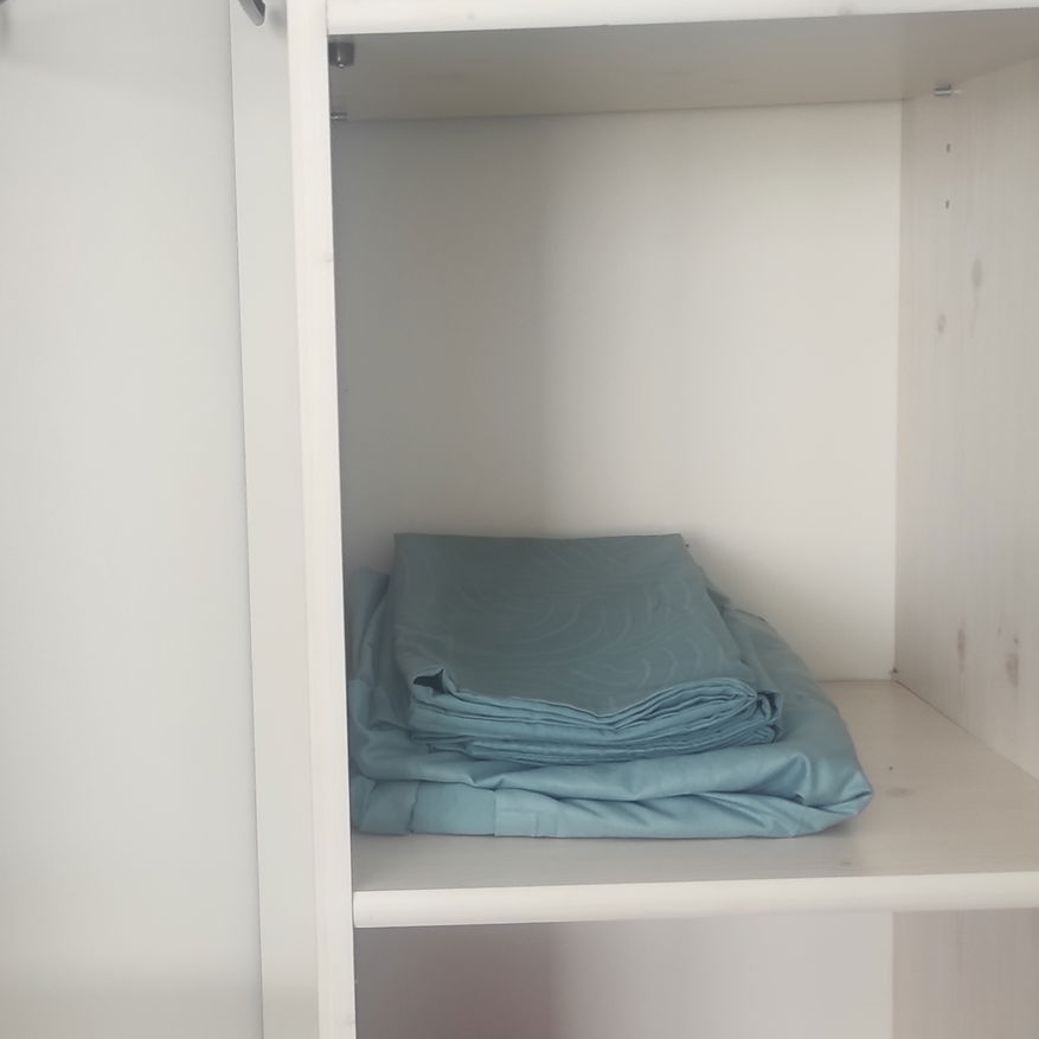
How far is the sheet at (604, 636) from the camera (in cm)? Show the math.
Opposite edges: (398, 683), (768, 688)
True size ≈ 23.0 cm
Size in the image = √((768 − 398)² + (688 − 683)²) = 370 px
Focal length ≈ 1830 px
Distance = focal length × true size / size in the image = 1830 × 23.0 / 370 = 113.8 cm
